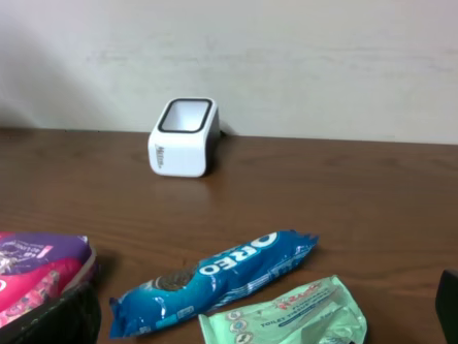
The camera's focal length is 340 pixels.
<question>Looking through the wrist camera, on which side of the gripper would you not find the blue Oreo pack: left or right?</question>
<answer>Right</answer>
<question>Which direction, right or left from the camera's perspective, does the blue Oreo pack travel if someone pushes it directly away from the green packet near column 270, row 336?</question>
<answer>Left</answer>
